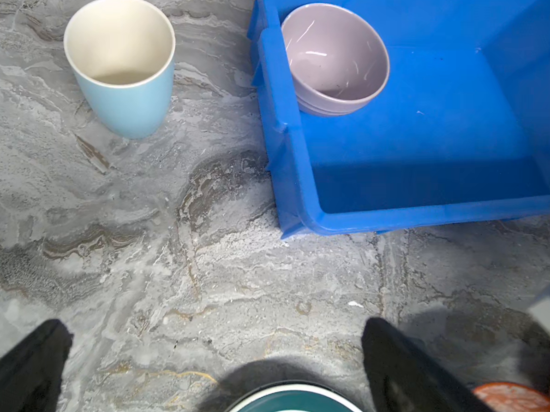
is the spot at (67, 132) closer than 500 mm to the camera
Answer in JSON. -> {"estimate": true}
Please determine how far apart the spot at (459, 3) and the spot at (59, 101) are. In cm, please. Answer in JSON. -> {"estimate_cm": 46.3}
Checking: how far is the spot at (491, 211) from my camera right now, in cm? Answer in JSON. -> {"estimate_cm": 26.9}
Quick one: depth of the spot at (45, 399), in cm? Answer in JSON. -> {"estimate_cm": 8.8}
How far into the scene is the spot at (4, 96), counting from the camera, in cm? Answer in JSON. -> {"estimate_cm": 26.0}
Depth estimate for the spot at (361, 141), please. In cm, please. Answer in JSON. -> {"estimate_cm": 37.2}
